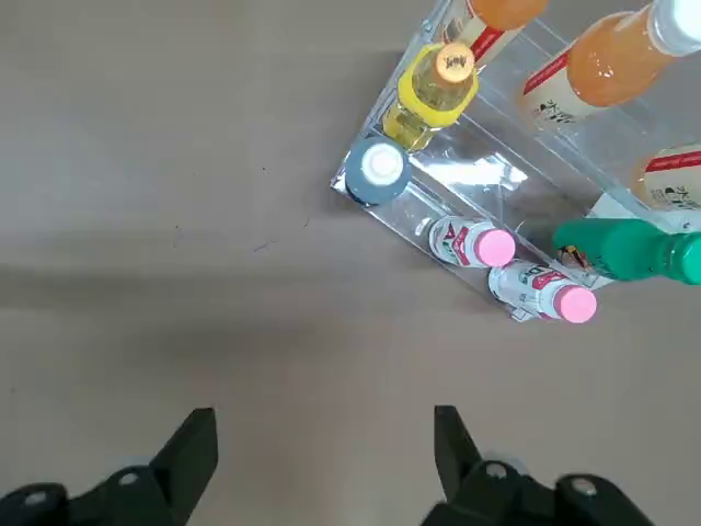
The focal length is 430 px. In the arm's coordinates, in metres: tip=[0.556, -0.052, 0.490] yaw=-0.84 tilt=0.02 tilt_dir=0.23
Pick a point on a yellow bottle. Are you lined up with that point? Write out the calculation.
Yellow bottle: pixel (436, 88)
Where the gripper would land: (344, 269)
Error right in the image ~ 0.078 m
Error up in the image ~ 0.173 m
Image right, in the arm's axes = (cos(yaw), sin(yaw)) = (cos(-0.84), sin(-0.84)) = (0.667, -0.745)
Image up, in the arm's axes = (-sin(yaw), cos(yaw)) = (0.745, 0.667)
Move = error right * image right + error up * image up = 0.078 * (0.667, -0.745) + 0.173 * (0.745, 0.667) = (0.181, 0.057) m
Target = tip + move = (0.556, -0.052) + (0.181, 0.057) = (0.737, 0.005) m
Distance to move = sqrt(0.181**2 + 0.057**2) = 0.190 m
Lined up (within 0.02 m)? 0.190 >= 0.02, so no
